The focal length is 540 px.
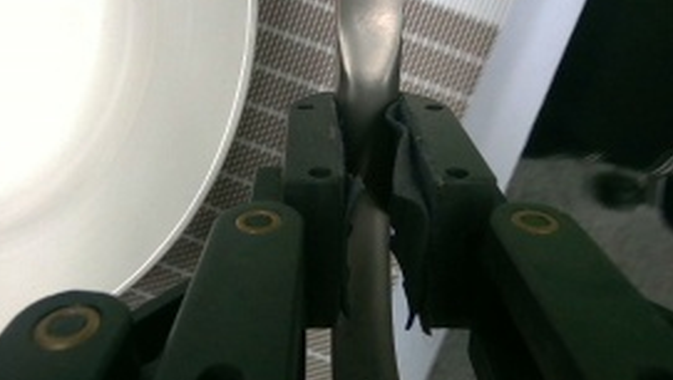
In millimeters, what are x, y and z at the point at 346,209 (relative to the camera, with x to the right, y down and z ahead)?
(2, 3, 92)

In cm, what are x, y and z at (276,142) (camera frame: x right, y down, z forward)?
(-2.0, -1.6, 18.3)

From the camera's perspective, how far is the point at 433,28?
0.572 ft

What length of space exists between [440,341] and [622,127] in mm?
99

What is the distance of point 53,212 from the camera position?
0.572 feet

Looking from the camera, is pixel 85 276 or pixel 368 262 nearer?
pixel 368 262

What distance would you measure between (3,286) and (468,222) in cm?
15.9

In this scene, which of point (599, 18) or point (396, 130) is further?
point (599, 18)

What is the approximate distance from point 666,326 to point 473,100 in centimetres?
13.1

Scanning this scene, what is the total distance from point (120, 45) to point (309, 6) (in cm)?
6.2

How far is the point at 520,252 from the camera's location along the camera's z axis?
69mm

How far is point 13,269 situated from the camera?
0.567ft

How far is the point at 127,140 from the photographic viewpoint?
0.549ft

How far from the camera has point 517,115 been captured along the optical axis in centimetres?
18.0

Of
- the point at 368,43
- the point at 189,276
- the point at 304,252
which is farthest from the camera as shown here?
the point at 189,276

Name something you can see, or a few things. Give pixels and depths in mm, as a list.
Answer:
- metal utensil handle (373, 1): 93 mm

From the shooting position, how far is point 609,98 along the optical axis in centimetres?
18.6

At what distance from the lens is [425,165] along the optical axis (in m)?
0.09
